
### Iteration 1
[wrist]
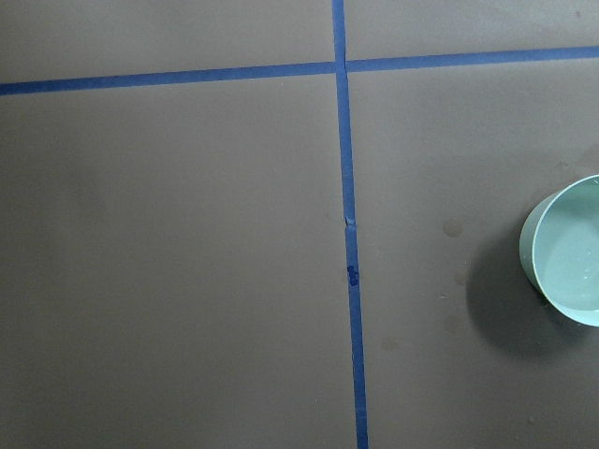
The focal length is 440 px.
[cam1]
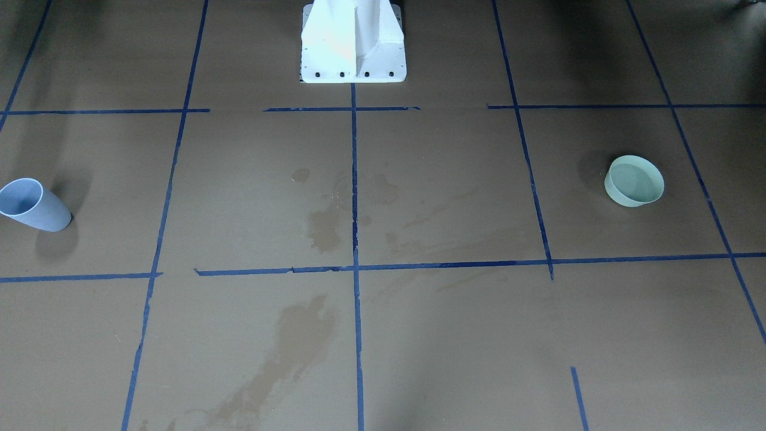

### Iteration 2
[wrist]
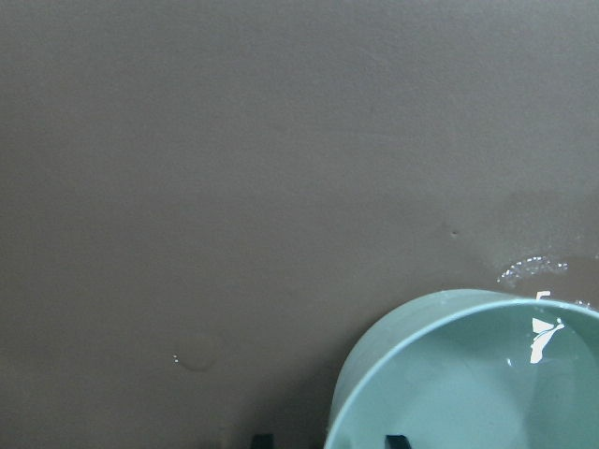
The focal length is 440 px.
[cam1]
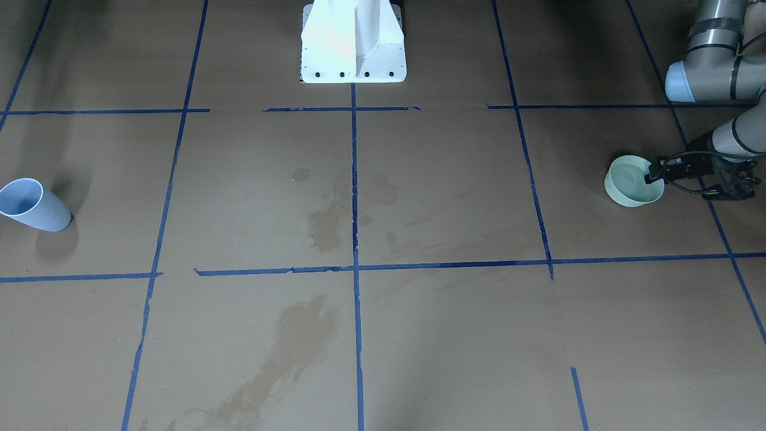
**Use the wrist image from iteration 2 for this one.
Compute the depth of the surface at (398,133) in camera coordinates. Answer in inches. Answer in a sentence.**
The depth is 6.3 inches.

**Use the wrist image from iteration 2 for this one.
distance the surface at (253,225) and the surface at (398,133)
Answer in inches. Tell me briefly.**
About 2.5 inches apart.

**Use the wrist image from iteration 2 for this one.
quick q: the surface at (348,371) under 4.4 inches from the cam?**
no

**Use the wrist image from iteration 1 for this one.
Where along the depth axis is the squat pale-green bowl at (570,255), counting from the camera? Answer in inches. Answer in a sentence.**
I'd say 14.5 inches.

